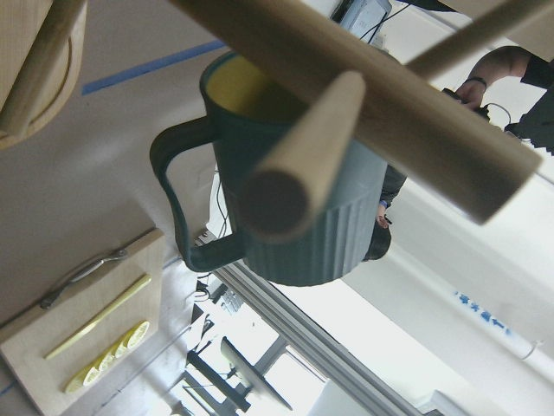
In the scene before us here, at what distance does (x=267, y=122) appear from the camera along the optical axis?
0.472ft

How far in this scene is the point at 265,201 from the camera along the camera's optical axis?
0.072m

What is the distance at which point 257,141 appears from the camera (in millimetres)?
146

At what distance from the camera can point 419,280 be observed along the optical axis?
2618mm

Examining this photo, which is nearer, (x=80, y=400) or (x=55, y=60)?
(x=55, y=60)

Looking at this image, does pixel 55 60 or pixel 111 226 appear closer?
pixel 55 60

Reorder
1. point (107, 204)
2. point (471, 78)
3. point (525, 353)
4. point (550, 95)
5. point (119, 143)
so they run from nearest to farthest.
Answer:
point (119, 143), point (107, 204), point (550, 95), point (471, 78), point (525, 353)

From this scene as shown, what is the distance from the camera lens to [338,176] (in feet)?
0.499

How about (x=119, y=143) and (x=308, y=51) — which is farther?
(x=119, y=143)

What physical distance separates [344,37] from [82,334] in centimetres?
59.1

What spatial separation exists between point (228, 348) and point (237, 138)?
132.0 cm

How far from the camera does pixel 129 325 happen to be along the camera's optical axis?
2.276 ft

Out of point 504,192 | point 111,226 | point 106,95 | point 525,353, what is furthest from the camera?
point 525,353

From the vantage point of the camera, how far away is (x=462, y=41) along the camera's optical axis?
133mm

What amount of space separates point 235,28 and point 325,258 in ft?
0.343

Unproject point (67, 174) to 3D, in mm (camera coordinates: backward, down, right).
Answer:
(-388, -34, -202)

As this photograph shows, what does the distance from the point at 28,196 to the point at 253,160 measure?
0.306m

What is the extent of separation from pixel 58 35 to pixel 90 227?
1.148 feet

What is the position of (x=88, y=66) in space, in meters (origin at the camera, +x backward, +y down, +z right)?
(-0.329, -0.118, -0.155)

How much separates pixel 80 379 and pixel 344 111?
2.393 feet

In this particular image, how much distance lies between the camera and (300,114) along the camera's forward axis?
15.7 centimetres

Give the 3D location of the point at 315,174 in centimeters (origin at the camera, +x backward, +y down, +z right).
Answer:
(-7.0, -0.6, 0.7)

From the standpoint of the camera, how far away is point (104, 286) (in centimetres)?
54.3
